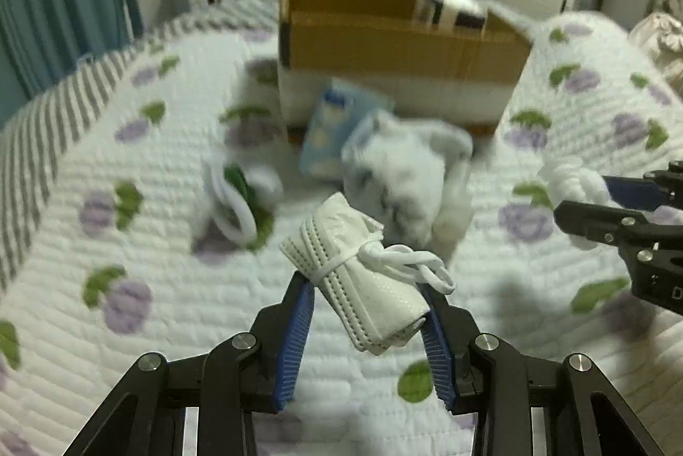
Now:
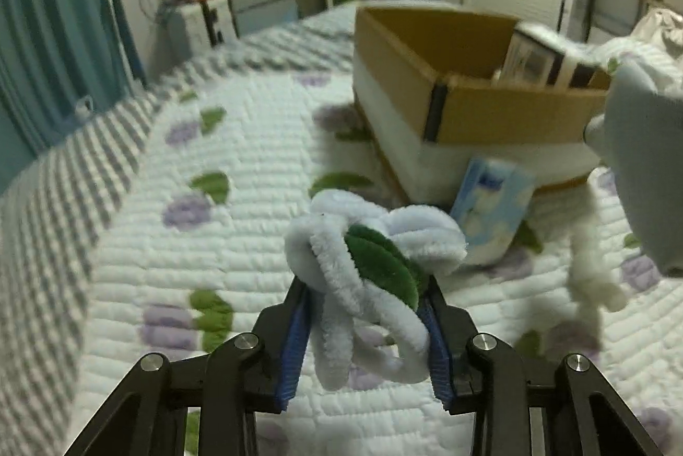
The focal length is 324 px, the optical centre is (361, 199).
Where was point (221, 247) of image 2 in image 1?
[146, 153]
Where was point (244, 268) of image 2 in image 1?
[157, 167]
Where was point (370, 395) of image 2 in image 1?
[214, 269]
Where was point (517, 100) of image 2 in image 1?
[358, 32]
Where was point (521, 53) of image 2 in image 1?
[418, 7]
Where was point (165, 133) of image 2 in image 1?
[133, 75]
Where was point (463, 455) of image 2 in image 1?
hidden
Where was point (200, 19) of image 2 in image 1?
out of view
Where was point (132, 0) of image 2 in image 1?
out of view
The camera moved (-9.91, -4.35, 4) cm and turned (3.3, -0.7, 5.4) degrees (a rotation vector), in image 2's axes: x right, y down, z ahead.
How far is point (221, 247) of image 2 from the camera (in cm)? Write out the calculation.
In image 1: (146, 153)
Lens distortion: too large to triangulate
Estimated depth ~ 21.5 cm
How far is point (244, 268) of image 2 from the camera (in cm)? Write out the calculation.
In image 1: (157, 167)
Lens distortion: too large to triangulate
Estimated depth ~ 20.8 cm
